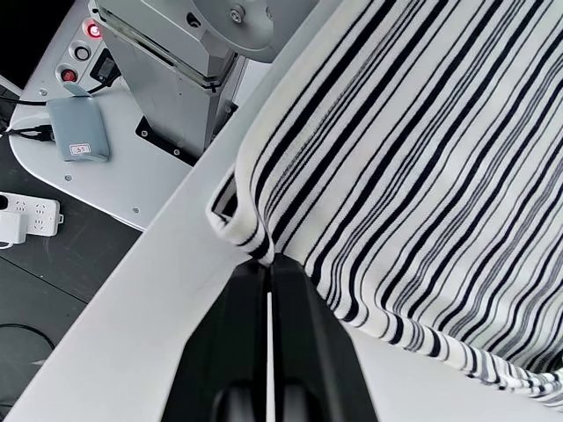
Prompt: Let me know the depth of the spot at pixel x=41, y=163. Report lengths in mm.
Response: 520 mm

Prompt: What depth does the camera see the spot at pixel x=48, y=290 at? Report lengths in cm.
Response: 70 cm

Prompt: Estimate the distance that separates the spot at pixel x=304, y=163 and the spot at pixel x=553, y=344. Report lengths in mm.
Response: 156 mm

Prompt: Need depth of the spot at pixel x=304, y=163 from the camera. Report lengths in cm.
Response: 10 cm

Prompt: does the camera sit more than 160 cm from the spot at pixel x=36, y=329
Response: no

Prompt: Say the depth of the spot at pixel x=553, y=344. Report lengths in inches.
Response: 5 in

